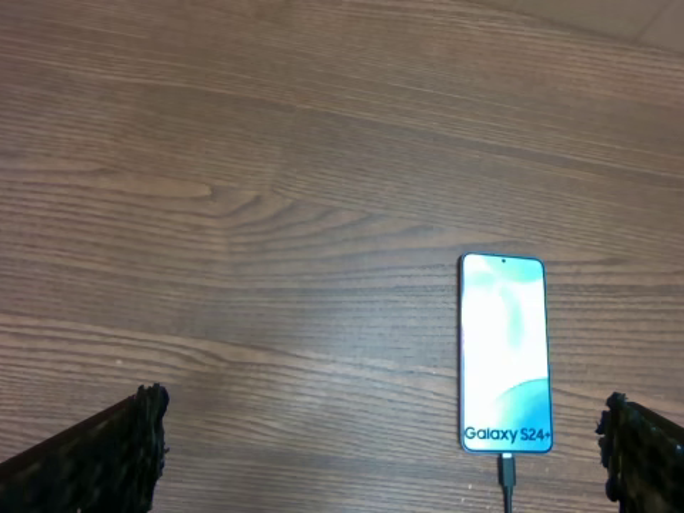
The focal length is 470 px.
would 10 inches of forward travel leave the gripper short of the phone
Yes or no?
no
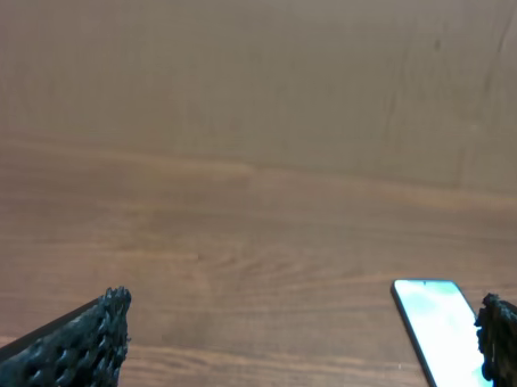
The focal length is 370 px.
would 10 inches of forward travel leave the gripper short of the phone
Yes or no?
no
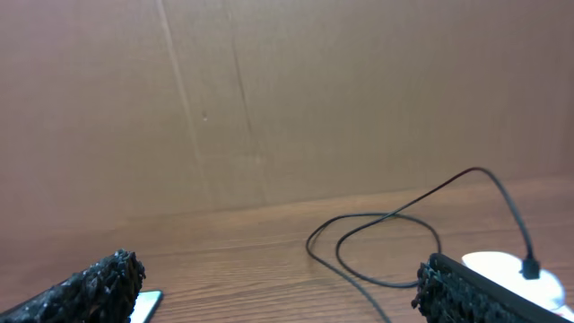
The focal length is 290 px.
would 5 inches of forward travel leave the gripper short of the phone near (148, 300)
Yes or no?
yes
